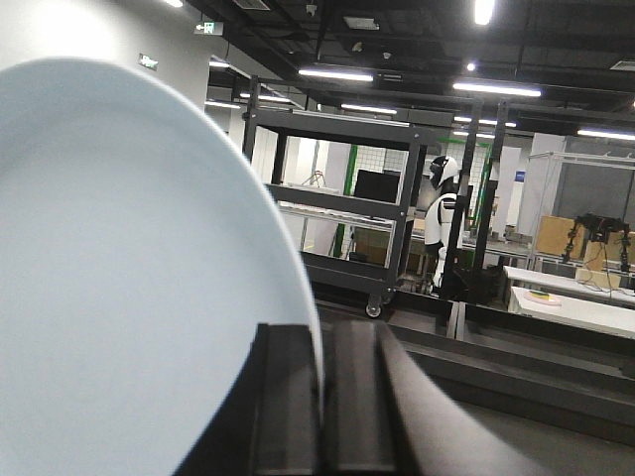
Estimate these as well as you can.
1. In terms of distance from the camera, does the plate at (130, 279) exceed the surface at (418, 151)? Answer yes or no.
No.
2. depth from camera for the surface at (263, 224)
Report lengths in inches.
Approximately 5.3 in.
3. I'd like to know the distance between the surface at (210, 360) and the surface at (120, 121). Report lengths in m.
About 0.079 m, straight-line.
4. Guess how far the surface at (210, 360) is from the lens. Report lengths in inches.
It's 5.7 in away.
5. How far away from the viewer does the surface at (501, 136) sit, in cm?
Depth: 212.9 cm.
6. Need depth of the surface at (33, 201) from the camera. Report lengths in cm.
It's about 16.7 cm away.
